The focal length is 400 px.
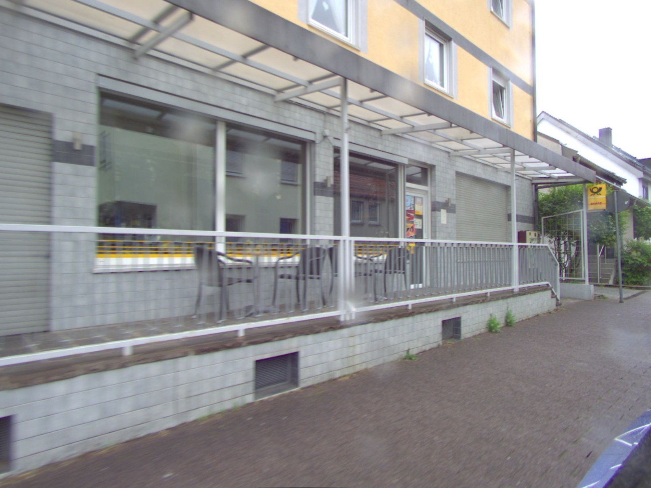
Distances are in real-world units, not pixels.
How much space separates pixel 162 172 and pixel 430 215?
6013 millimetres

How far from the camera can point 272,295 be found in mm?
5539

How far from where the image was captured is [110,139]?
20.8 ft

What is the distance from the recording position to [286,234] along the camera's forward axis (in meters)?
4.00

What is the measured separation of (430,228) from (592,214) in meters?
6.15

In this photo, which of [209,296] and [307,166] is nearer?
[209,296]

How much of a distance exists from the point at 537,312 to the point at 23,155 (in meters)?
8.84

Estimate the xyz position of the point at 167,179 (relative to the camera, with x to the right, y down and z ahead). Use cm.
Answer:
(-388, -151, 964)

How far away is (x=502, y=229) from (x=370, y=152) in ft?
19.0

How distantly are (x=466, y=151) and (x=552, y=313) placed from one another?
3714mm

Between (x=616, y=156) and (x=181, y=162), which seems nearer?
(x=181, y=162)

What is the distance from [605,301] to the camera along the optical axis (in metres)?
10.8

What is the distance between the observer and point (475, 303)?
660cm

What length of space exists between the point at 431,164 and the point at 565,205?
18.4 feet

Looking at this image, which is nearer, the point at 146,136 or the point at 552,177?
the point at 146,136

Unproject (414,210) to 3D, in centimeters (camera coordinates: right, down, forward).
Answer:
(184, -66, 852)

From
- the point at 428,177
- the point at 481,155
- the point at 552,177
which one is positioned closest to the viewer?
the point at 428,177

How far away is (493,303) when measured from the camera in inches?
278

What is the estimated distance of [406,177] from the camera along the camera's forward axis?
945cm

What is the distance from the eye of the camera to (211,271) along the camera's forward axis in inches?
194

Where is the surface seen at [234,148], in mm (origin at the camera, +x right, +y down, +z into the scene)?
(-1834, -1848, 8025)

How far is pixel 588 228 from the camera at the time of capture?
1157cm

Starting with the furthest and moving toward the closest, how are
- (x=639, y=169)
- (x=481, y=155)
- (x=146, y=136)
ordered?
1. (x=639, y=169)
2. (x=481, y=155)
3. (x=146, y=136)
